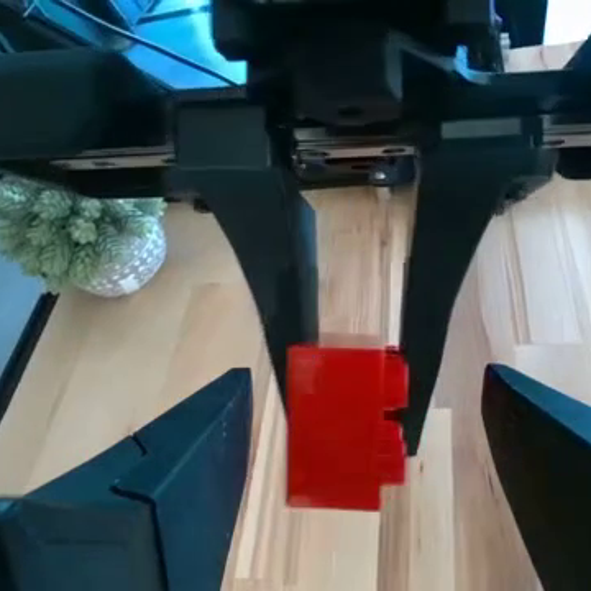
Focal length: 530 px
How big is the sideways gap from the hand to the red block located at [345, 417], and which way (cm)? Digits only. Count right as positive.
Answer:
-0.5
